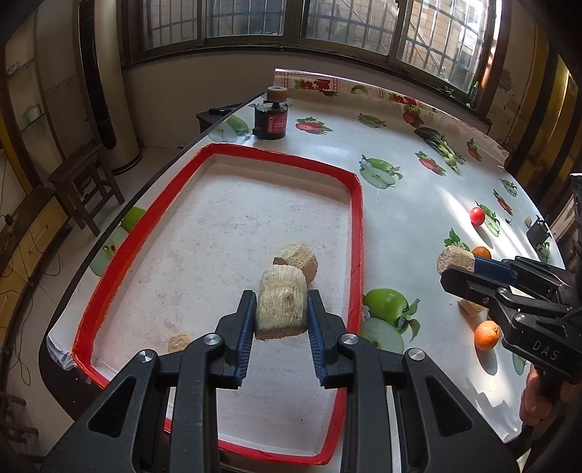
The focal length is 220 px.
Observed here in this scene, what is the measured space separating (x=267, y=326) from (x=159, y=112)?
6.533 feet

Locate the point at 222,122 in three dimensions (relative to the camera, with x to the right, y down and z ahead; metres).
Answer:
(-0.099, -0.202, 0.344)

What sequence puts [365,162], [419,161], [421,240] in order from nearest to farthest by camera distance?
[421,240] → [365,162] → [419,161]

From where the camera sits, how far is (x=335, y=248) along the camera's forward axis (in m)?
0.225

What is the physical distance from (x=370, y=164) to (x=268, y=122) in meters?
0.184

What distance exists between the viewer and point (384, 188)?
0.304 m

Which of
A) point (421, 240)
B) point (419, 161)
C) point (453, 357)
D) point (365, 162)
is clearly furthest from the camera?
point (419, 161)

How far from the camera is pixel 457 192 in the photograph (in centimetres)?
33.2

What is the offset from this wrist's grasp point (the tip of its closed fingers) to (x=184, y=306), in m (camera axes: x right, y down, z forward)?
(-0.080, 0.022, 0.041)

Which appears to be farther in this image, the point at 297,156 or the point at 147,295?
the point at 297,156

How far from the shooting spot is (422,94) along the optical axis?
3.058 feet

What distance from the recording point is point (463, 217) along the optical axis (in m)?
0.287

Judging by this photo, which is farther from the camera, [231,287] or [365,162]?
[365,162]

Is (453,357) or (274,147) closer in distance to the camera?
(453,357)

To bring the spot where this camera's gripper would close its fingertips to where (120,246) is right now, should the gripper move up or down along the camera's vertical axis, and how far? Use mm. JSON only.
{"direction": "up", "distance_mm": 28}

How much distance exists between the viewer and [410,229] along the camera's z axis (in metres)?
0.256

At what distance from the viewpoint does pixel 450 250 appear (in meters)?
0.130

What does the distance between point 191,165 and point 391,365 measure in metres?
0.277

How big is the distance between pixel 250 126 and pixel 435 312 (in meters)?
0.408

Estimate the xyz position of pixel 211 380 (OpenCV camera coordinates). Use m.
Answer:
(-0.024, 0.050, 0.065)

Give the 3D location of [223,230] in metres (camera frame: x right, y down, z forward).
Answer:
(-0.058, -0.008, 0.225)

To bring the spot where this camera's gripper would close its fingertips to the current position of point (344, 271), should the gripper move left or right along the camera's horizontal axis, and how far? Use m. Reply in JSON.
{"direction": "right", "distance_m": 0.063}

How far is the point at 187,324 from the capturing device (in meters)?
0.162

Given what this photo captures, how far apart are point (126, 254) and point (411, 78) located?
1.498 meters

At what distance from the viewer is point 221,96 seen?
131.0 cm

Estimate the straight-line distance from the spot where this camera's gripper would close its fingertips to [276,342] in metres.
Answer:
0.056

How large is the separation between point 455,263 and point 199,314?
201 millimetres
